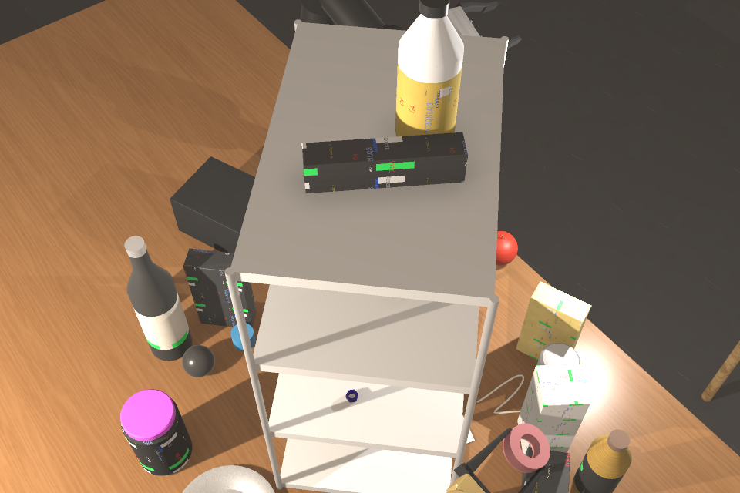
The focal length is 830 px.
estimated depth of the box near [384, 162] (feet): 3.0
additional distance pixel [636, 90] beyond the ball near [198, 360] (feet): 5.5
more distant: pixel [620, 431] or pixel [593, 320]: pixel [593, 320]
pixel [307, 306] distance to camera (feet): 3.5
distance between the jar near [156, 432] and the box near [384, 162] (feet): 2.0
